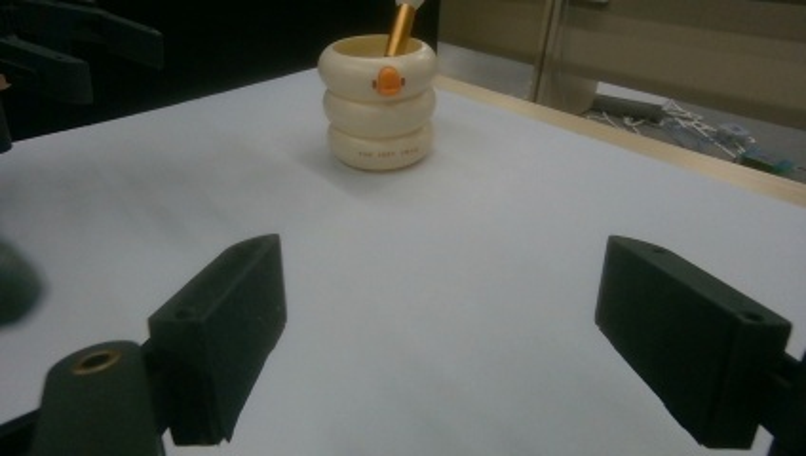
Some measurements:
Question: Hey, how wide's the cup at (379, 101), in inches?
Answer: Approximately 3.8 inches.

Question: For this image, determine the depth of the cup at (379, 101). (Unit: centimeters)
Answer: 33.5 centimeters, roughly.

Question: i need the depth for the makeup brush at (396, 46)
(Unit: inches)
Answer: About 14.3 inches.

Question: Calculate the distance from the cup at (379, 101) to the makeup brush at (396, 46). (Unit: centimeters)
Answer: Around 6.6 centimeters.

